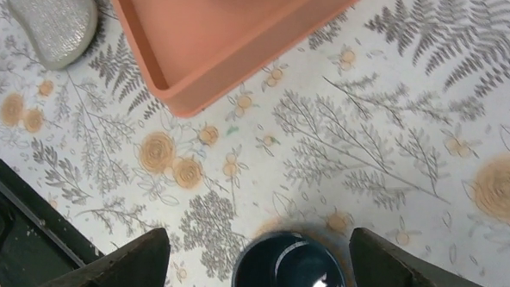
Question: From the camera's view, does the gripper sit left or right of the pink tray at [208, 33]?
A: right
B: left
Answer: A

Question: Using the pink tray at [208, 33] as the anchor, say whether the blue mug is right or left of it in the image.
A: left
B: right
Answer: B

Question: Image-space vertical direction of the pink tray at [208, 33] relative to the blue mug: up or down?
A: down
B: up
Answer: B

